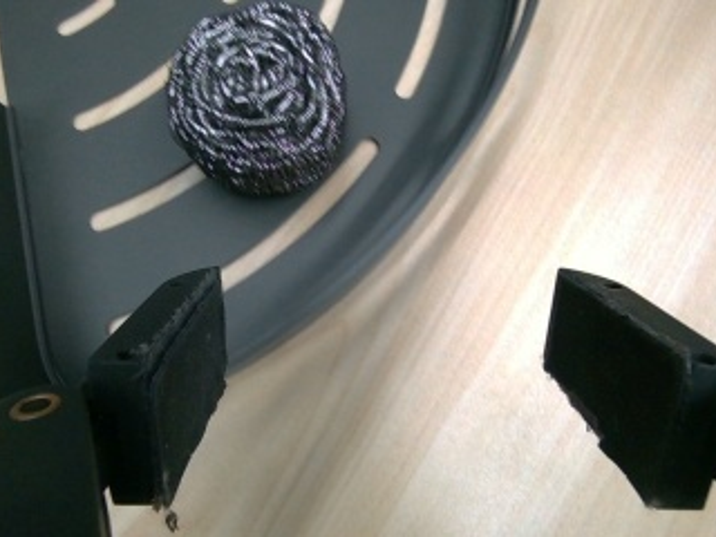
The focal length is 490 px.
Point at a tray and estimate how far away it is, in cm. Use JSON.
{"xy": [48, 144], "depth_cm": 18.2}
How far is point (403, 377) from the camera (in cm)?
17.0
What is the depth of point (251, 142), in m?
0.143
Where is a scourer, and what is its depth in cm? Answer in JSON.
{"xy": [256, 99], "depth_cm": 14.1}
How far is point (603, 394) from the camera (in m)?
0.084
